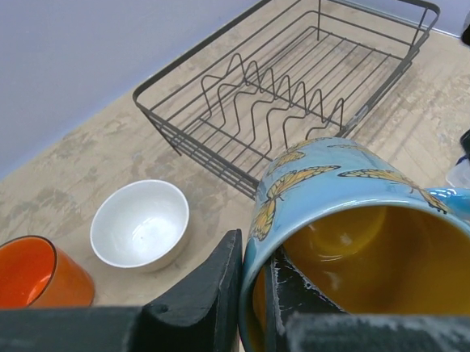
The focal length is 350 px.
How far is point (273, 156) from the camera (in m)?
0.518
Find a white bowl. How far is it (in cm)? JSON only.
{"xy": [138, 228], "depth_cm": 44.5}
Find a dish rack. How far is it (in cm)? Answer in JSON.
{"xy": [298, 78], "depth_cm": 61.3}
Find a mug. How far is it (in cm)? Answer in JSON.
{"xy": [376, 236], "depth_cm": 17.7}
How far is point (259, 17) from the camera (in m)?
0.739
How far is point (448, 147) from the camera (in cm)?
50.4
